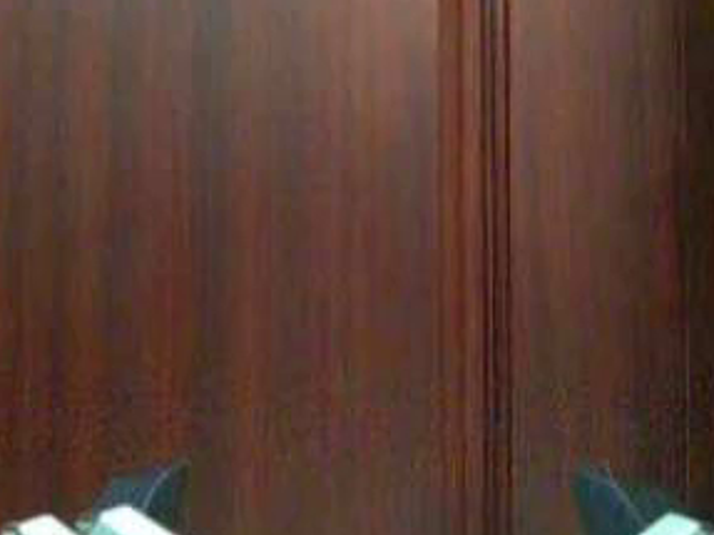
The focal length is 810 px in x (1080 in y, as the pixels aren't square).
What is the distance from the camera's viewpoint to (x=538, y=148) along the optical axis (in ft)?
1.873

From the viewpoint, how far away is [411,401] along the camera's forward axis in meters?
0.585

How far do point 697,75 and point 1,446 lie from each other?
1.758 feet

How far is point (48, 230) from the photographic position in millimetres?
608

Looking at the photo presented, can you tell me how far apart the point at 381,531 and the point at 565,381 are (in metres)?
0.153

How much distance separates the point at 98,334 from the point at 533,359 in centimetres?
31.9

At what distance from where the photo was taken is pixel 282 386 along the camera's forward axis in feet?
1.953

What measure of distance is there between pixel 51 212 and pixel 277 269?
0.579 ft

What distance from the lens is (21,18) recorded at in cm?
60.5

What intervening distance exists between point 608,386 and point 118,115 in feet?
1.258

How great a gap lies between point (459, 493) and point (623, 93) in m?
0.240

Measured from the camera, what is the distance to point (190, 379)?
60.2 cm

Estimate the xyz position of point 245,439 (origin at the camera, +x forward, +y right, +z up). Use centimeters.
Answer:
(59.9, -8.3, -9.4)

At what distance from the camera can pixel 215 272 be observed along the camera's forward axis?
1.960 feet

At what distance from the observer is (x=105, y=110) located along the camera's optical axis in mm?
602

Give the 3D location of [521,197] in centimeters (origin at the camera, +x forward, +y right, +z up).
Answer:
(57.3, 11.5, 3.7)

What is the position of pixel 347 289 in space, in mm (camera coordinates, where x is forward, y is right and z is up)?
(588, -8, -12)

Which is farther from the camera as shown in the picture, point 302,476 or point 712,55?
point 302,476

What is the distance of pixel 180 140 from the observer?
1.960 feet

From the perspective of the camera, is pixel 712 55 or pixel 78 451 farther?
pixel 78 451
